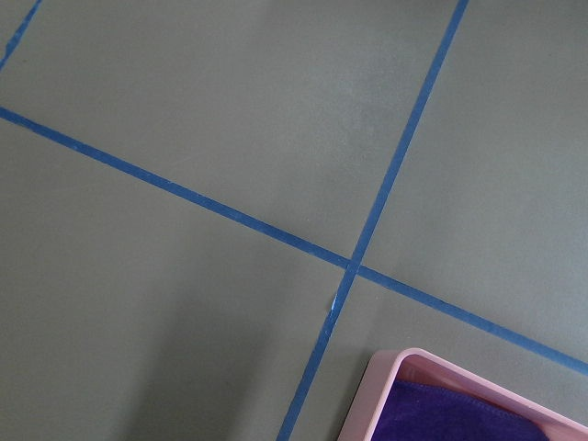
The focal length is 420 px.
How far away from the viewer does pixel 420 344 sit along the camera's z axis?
1.273 feet

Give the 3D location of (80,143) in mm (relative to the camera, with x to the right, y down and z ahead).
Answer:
(-208, -73, 412)

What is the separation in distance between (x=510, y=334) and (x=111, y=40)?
48.7cm

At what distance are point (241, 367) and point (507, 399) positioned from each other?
21.3 cm

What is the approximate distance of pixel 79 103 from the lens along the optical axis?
0.420 metres

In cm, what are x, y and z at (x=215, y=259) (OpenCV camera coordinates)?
(-7.4, 3.8, 39.5)

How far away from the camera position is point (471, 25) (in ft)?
1.499

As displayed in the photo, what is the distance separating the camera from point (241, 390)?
14.72 inches

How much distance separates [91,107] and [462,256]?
390 mm

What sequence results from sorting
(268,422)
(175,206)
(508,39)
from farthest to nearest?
(508,39)
(175,206)
(268,422)

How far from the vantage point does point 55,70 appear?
42.7 centimetres

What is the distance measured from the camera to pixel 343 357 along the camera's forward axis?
0.383m

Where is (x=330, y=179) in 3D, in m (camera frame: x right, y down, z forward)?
(0.034, -0.039, 0.415)

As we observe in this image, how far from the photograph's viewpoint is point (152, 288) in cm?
38.7

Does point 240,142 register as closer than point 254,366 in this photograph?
No

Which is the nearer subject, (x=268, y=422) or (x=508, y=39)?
(x=268, y=422)

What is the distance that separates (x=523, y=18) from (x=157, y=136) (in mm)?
410

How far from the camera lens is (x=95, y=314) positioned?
0.381 metres

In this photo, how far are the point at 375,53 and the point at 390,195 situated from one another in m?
0.153

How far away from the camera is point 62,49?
0.432 metres

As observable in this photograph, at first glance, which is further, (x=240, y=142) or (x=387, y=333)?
(x=240, y=142)

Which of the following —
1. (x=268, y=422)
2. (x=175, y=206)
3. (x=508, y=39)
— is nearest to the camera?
(x=268, y=422)

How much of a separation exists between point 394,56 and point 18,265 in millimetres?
419
